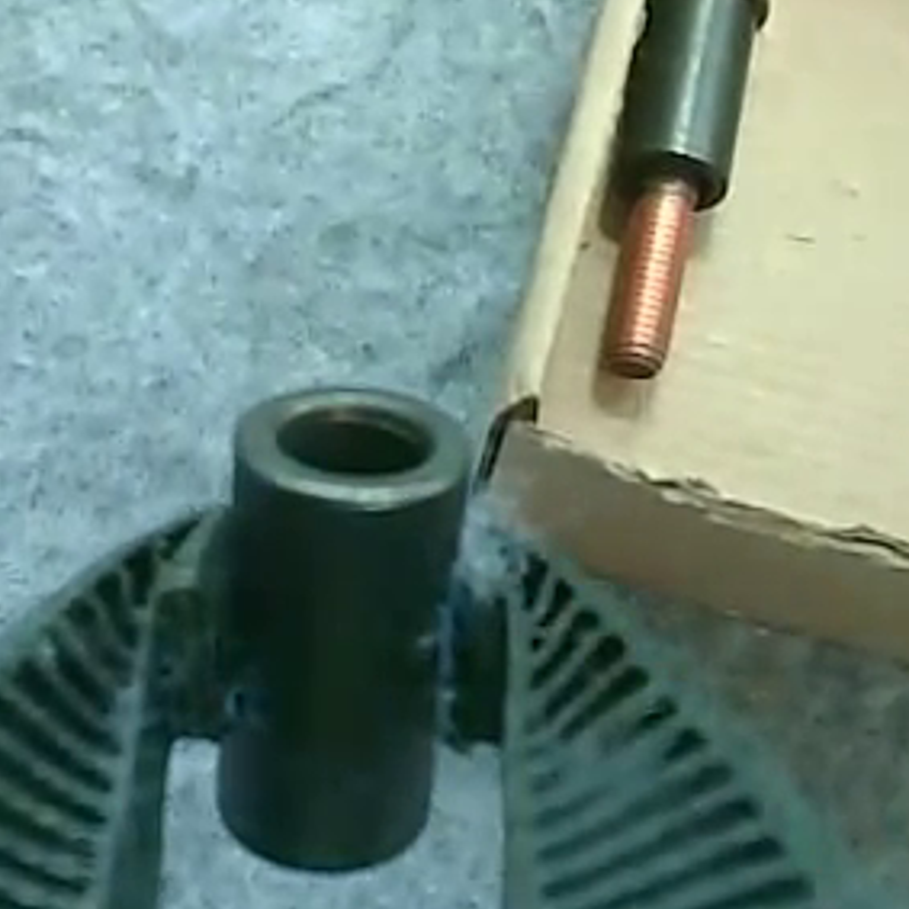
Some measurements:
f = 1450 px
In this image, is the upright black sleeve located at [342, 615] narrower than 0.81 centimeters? No
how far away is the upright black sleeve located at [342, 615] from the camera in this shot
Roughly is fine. Approximately 11 centimeters.
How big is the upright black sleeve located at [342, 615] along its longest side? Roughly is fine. Around 4 centimeters, longest side.
